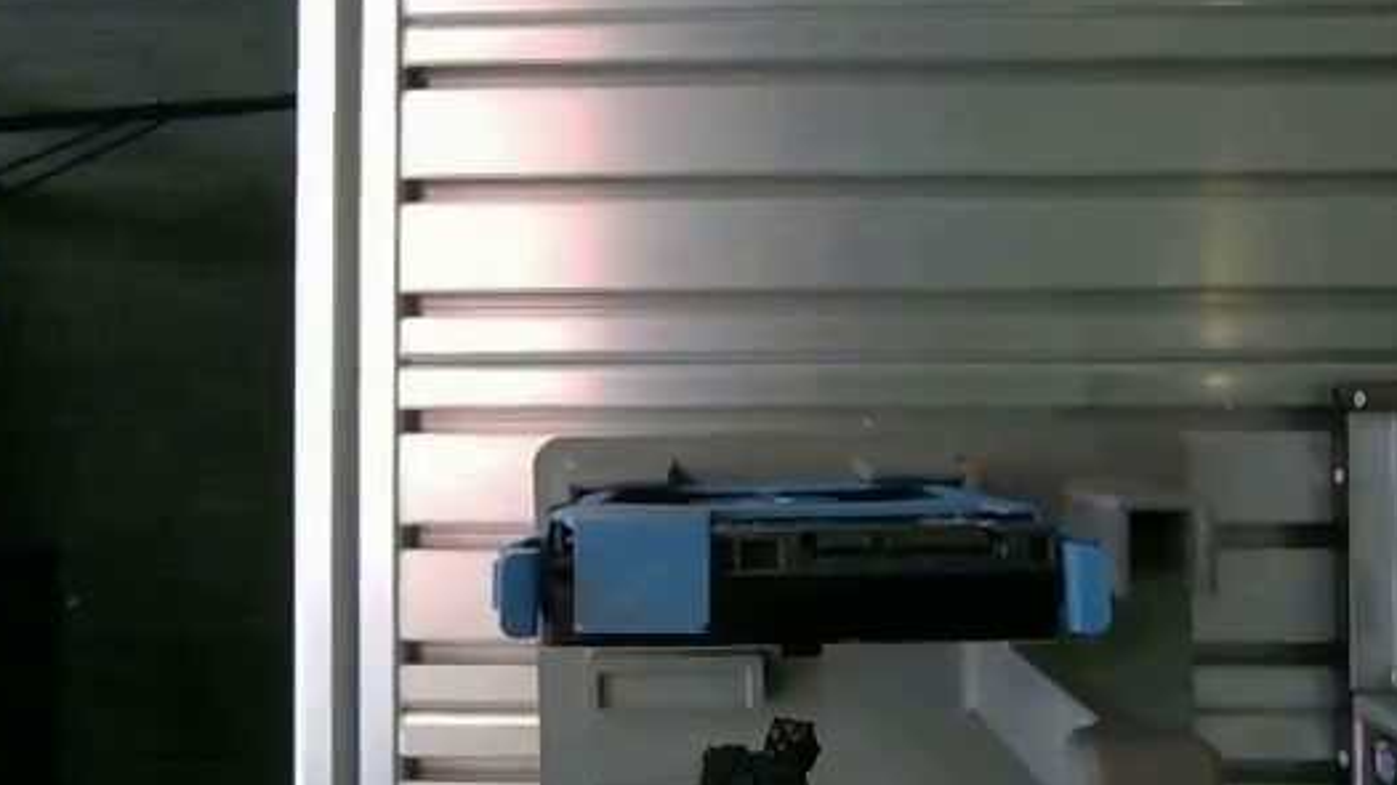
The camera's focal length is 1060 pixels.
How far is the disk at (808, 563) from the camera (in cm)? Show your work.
Physical size ≈ 11.2 cm
Edge pixels: (502, 556), (1108, 570)
Apparent size = √((1108 − 502)² + (570 − 556)²) = 606 px
Distance = focal length × physical size ÷ apparent size = 1060 × 11.2 ÷ 606 = 19.6 cm
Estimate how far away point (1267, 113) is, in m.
0.355
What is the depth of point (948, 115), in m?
0.359
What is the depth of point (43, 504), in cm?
120.1
